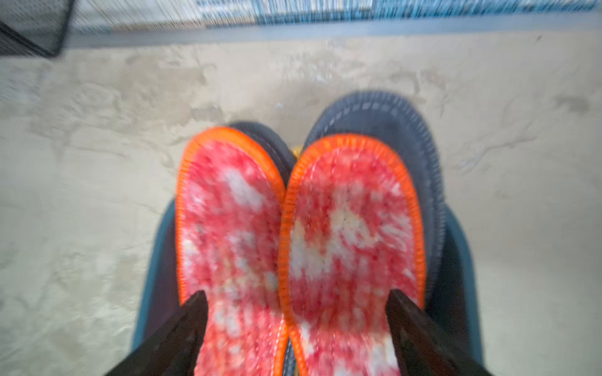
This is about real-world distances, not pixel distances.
The Euclidean distance from pixel <517, 239> to pixel <390, 316> measures 136 millimetres.
Looking at pixel <153, 234> and pixel <390, 316>, the one further back is pixel <153, 234>.
Along the camera's viewing axis, pixel <517, 239> is 155 millimetres out.
Pixel <442, 95> sits 187 millimetres from the camera.
The vector from pixel <153, 234> to pixel <425, 48> has a length of 303 millimetres.
The estimated depth of pixel <206, 105> from the camera is 219 millimetres.
Measured from the camera, pixel <425, 48> is 201 millimetres away.
The estimated distance from pixel <289, 181> to pixel <206, 105> is 168 millimetres.
